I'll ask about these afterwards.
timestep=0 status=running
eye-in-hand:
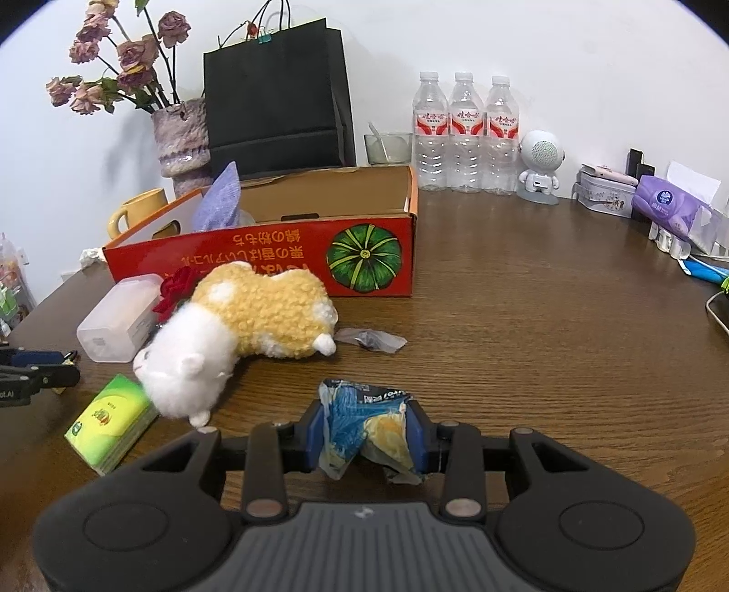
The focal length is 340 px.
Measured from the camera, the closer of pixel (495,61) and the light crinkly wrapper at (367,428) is the light crinkly wrapper at (367,428).
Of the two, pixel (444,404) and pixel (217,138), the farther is pixel (217,138).
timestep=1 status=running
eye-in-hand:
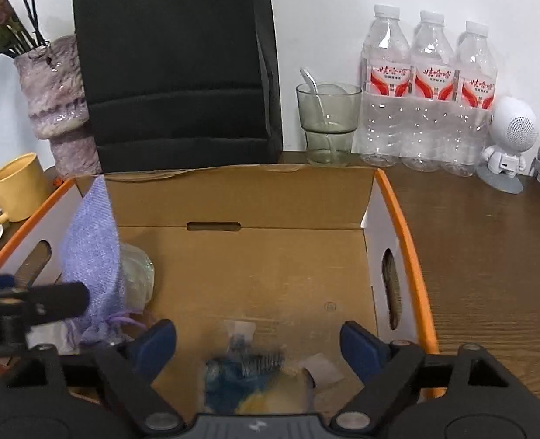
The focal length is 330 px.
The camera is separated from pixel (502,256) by 0.282 metres.
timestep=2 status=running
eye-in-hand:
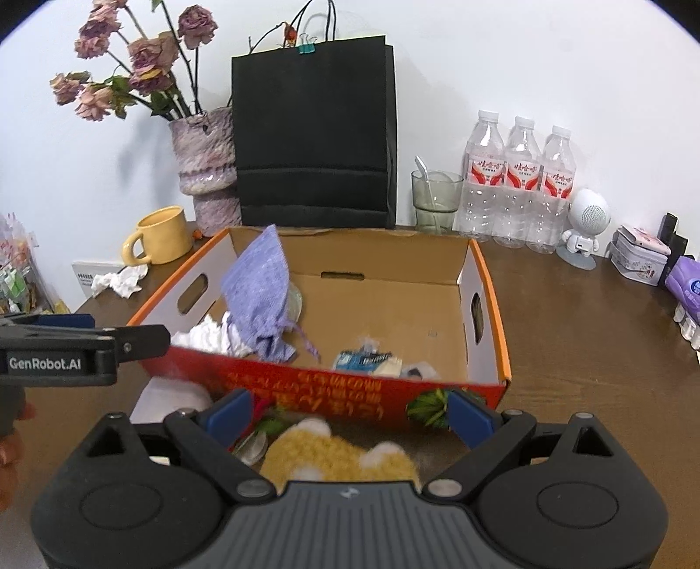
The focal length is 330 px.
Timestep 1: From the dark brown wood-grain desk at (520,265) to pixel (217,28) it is 0.411 metres.
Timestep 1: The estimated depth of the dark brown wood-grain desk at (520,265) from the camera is 0.270 metres.
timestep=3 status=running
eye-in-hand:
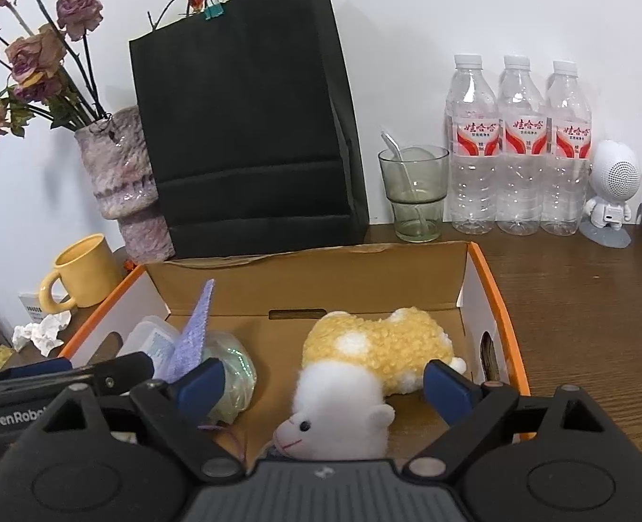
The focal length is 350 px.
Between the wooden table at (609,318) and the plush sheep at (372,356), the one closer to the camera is the plush sheep.
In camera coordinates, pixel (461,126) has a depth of 0.359 metres.
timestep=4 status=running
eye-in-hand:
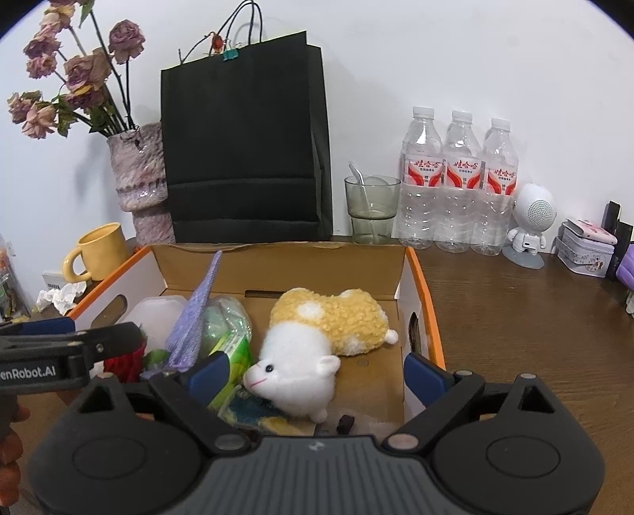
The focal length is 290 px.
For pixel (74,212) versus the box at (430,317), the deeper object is pixel (74,212).
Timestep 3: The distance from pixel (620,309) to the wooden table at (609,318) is 0.025 metres.
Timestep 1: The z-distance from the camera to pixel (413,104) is 0.378 metres.
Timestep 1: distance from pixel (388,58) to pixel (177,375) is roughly 0.407 metres
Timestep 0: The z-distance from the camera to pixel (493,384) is 0.198 metres.
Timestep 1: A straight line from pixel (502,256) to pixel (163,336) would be 0.336 metres long.
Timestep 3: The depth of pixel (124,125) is 0.403 metres.
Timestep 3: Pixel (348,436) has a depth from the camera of 0.165 metres.
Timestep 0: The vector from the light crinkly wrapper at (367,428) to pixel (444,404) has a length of 0.083 metres.
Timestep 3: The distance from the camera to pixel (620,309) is 0.256 metres.
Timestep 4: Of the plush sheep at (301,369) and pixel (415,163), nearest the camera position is the plush sheep at (301,369).
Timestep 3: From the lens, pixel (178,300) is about 0.364 metres away.
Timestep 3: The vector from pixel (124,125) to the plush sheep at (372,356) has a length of 0.433 metres.
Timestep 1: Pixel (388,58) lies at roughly 0.353 metres from the camera.
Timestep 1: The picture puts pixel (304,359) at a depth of 0.213 metres.
